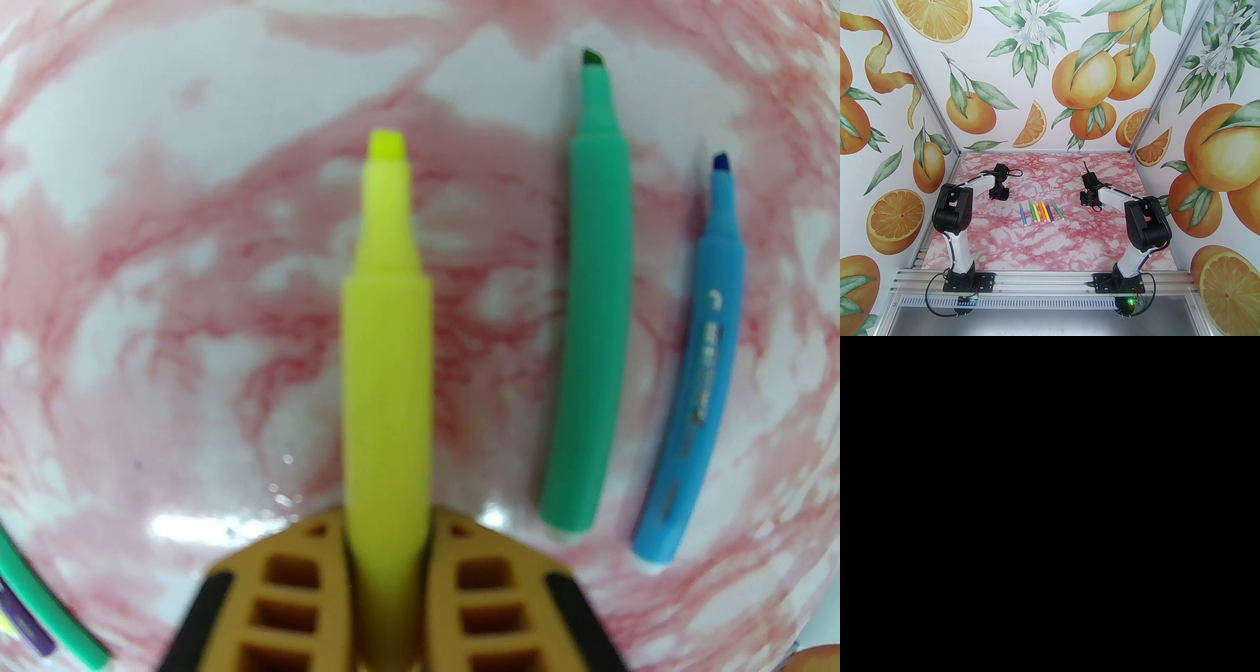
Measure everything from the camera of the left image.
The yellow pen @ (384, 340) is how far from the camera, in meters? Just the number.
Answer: 0.071
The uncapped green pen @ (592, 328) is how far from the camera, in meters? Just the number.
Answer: 0.087
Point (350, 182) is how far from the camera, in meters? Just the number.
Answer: 0.094
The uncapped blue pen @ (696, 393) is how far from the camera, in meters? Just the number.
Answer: 0.091
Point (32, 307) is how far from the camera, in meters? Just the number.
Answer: 0.094
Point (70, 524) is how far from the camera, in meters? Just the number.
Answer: 0.101
